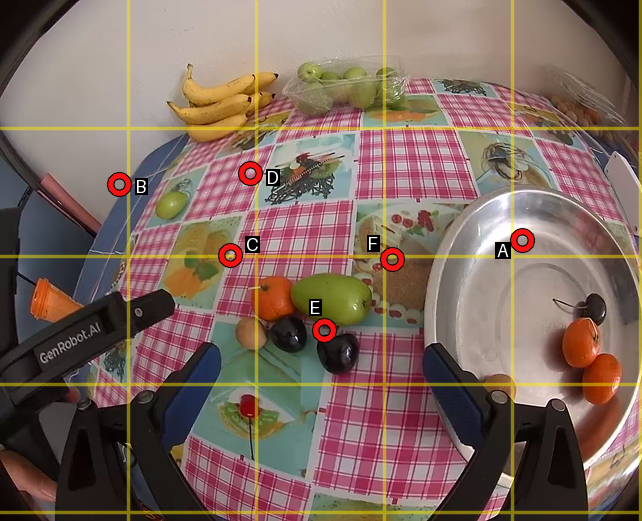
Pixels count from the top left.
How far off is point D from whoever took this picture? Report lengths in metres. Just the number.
0.298
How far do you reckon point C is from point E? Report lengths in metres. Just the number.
0.130
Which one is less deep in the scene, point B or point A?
point A
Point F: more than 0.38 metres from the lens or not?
no
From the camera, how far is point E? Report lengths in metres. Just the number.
0.181
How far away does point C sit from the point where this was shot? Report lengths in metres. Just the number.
0.244
